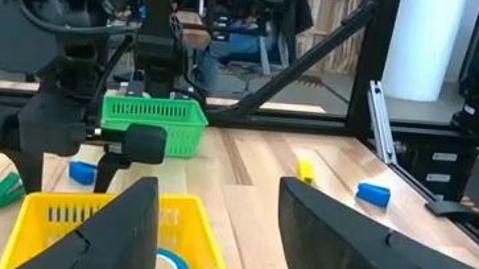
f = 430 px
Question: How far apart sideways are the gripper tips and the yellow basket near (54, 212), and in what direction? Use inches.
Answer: left by 4.8 in

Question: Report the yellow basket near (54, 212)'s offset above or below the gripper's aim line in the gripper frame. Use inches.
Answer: down by 5.8 in

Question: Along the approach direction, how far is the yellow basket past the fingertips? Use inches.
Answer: 8.9 in

